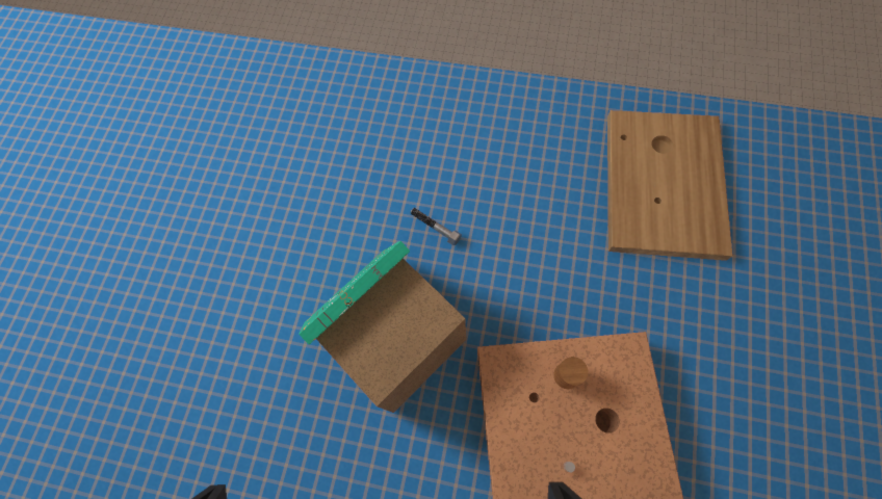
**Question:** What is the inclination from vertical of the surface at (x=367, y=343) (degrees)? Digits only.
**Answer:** 90

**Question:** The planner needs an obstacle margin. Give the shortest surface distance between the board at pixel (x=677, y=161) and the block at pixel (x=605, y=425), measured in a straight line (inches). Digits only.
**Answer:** 2.4

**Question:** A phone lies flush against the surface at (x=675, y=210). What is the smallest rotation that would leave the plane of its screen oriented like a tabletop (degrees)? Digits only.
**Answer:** 0

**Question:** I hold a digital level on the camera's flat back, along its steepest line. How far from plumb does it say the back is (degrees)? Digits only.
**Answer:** 69

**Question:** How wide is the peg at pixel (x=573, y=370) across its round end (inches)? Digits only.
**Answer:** 0.6

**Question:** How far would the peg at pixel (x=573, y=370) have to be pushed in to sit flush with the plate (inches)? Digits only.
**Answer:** 0.9

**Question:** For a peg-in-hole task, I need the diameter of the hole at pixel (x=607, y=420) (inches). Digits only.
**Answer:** 0.6

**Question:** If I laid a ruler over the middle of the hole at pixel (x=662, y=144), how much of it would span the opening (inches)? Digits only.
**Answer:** 0.6

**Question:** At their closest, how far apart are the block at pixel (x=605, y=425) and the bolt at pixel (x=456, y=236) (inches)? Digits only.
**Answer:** 3.0

